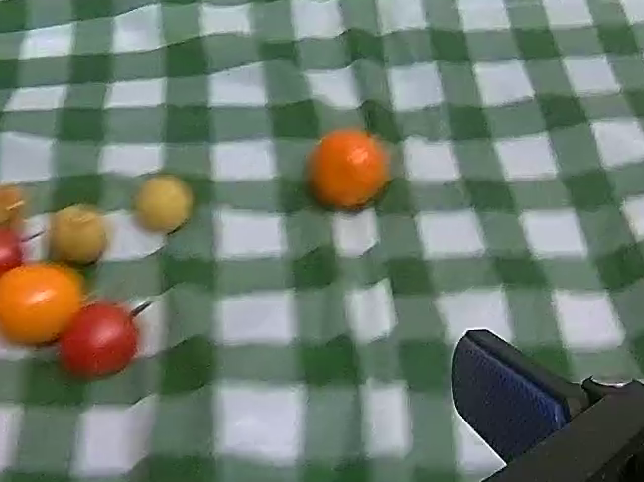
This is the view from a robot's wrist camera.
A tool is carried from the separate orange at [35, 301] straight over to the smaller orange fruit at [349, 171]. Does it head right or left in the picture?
right
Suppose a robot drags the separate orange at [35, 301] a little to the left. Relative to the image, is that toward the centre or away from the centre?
away from the centre
